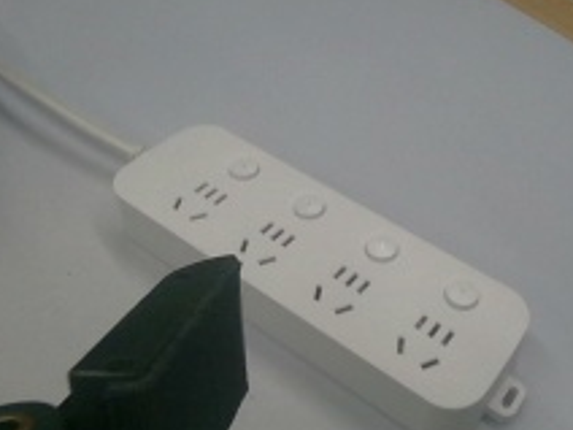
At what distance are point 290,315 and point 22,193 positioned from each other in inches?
6.99

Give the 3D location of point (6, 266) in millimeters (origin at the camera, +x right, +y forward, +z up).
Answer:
(-131, 303, -25)

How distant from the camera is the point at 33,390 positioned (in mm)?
255

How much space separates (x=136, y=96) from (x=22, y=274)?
14.6 centimetres

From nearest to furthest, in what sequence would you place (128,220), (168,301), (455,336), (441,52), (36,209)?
(168,301), (455,336), (128,220), (36,209), (441,52)

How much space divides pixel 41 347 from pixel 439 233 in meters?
0.196

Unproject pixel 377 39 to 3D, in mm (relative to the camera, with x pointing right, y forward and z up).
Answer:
(69, 444, 131)

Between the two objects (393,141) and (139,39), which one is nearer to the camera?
(393,141)

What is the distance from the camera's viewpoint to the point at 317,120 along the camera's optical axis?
0.377 metres

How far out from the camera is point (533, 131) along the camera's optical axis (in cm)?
36.5

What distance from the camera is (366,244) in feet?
0.859

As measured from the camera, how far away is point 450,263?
9.94 inches

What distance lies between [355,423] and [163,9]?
360 mm

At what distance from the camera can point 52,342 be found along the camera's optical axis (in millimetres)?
271

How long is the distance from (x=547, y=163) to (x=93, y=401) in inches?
13.13

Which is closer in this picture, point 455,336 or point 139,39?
point 455,336

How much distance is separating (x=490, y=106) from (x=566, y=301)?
0.160 metres

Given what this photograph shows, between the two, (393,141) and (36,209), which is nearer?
(36,209)

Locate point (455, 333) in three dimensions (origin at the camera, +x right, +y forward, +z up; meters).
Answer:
(0.068, 0.227, -0.048)

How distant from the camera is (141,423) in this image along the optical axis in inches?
2.60

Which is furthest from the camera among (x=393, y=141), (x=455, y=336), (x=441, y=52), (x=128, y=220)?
(x=441, y=52)

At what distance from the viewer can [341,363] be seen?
0.773 ft

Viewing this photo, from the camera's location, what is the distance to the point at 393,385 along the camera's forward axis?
0.217m
